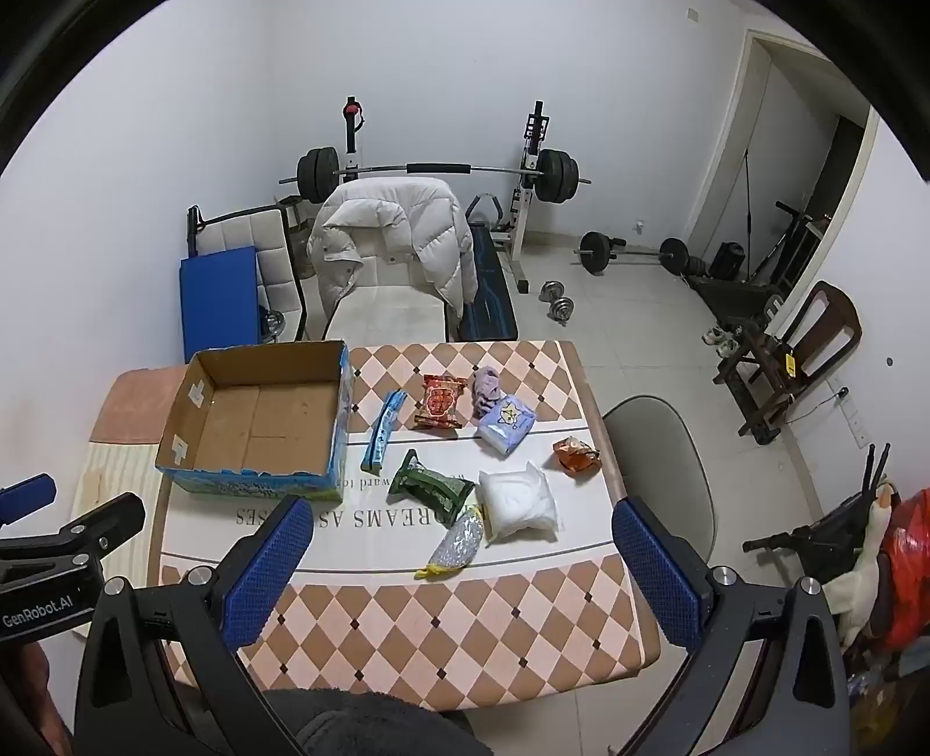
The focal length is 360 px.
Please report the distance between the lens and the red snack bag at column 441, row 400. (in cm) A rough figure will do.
64 centimeters.
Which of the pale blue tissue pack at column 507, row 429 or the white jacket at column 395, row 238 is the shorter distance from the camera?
The pale blue tissue pack.
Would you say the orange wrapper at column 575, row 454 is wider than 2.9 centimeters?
Yes.
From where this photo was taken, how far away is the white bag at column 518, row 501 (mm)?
510 millimeters.
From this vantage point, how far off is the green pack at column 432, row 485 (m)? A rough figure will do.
0.53 meters.
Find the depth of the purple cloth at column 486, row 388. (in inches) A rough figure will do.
26 inches.
